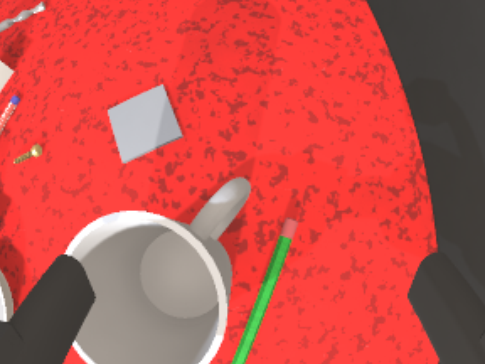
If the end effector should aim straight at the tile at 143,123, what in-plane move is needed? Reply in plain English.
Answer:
Depth aside, aligning with the tile at 143,123 needs a move of 86mm to the left and 20mm up.
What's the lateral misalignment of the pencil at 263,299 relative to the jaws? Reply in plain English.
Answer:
Laterally, the pencil at 263,299 lies away from the gripper tips by 10mm to the right.
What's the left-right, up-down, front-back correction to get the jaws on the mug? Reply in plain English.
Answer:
My fingers reach the mug once I move 69mm to the left, 91mm down and 88mm forward.
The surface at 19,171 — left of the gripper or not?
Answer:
Yes
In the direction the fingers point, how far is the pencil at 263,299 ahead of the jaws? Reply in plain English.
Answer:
The axial distance from the jaws to the pencil at 263,299 is 85mm.
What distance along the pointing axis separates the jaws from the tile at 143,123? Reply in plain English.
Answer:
Projected onto the approach axis, the distance from the fingertips to the tile at 143,123 comes to 160mm.
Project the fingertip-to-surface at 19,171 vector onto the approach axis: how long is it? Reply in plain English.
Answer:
The approach depth from the fingertips to the surface at 19,171 is about 142mm.
